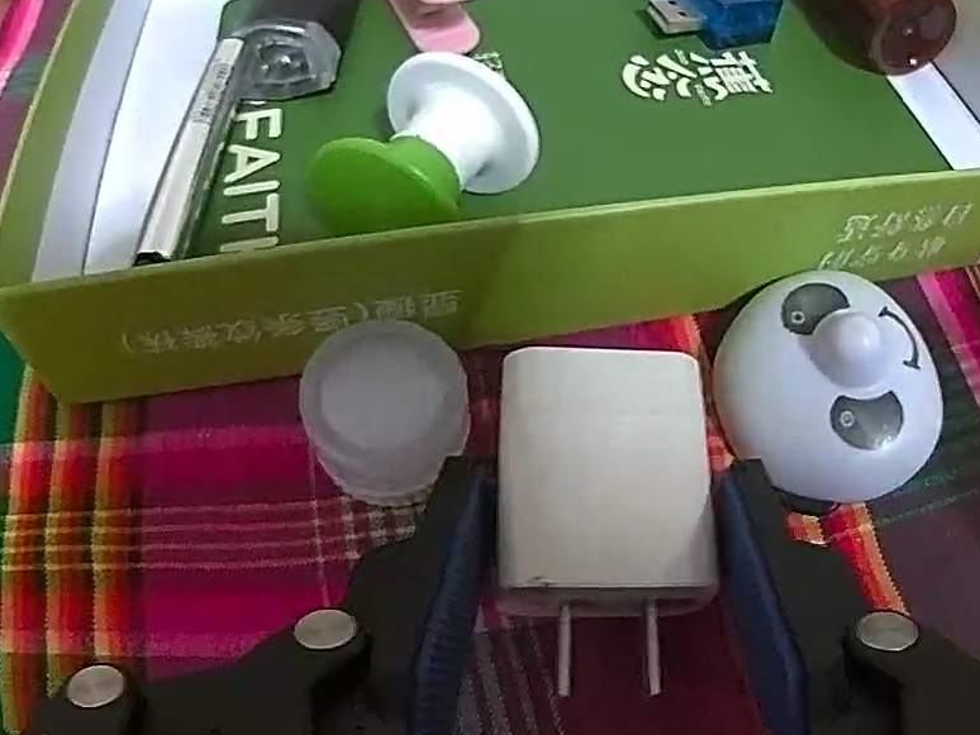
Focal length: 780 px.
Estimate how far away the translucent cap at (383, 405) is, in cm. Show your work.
Physical size ~ 3.0 cm
Opposite edges: (374, 320), (395, 507)
Size in pixels = sqrt((395 - 374)**2 + (507 - 320)**2) = 188 px
Depth = focal length * physical size / size in pixels = 780 * 3.0 / 188 = 12.4 cm
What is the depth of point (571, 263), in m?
0.127
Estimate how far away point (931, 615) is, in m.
0.120
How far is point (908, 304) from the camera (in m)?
0.162
